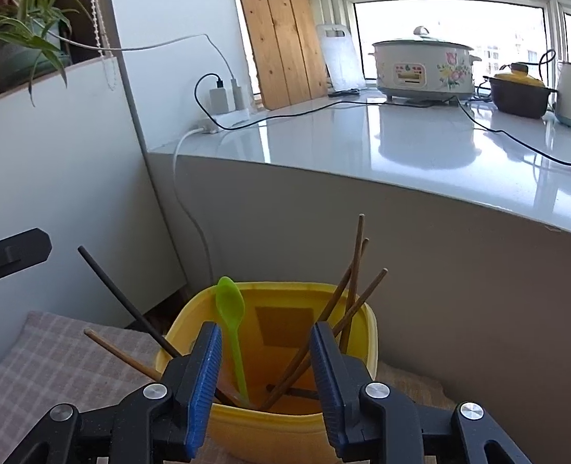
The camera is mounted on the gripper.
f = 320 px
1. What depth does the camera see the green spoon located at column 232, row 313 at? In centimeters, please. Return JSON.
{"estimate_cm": 25}
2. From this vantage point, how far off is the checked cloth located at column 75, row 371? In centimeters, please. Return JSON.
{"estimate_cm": 34}
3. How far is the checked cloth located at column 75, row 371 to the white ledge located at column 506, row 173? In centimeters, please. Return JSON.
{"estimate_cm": 58}
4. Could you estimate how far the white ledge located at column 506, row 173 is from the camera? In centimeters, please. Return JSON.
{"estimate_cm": 28}
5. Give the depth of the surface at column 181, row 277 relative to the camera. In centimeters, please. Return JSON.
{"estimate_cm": 70}
